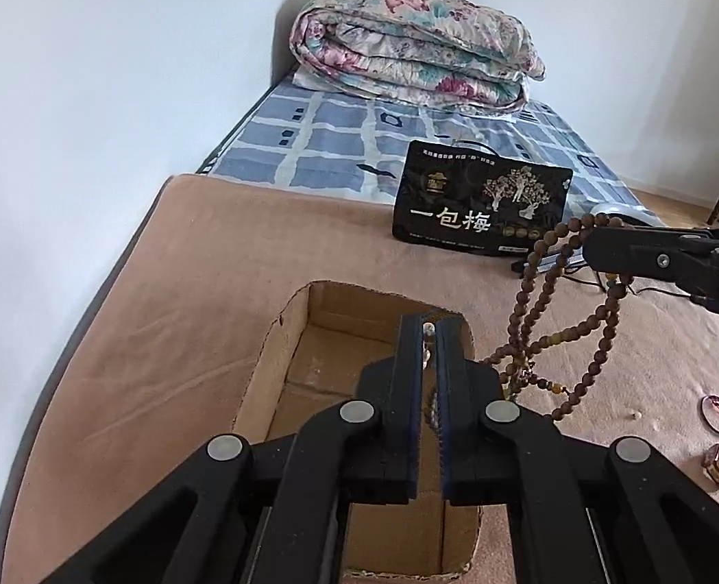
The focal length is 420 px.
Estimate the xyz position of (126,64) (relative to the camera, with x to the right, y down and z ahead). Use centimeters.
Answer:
(-28.1, -24.0, 38.1)

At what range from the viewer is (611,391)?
1.392 ft

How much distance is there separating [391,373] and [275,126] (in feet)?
2.962

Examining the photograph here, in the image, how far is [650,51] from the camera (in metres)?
1.301

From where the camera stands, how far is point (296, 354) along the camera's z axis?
0.416 metres

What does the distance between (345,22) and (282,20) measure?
0.198 m

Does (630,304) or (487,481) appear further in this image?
(630,304)

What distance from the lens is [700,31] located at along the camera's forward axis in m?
1.172

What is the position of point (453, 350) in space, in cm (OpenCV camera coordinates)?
(2.3, 1.5, 10.2)

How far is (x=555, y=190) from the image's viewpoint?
530mm

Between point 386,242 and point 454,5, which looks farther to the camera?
point 454,5

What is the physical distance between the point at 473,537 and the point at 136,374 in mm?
320

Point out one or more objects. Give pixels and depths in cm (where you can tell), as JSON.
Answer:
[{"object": "open cardboard box", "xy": [288, 337], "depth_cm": 39.7}, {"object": "folded quilt", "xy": [418, 53], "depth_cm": 103.0}, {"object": "loose bead", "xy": [634, 414], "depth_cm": 39.6}, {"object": "brown wooden bead necklace", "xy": [526, 286]}]

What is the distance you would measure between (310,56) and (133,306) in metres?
0.882

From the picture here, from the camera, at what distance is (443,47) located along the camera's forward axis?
3.316 feet

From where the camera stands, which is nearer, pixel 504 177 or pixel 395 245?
pixel 504 177

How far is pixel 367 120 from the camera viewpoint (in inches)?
38.29

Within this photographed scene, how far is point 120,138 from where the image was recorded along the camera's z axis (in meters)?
0.422
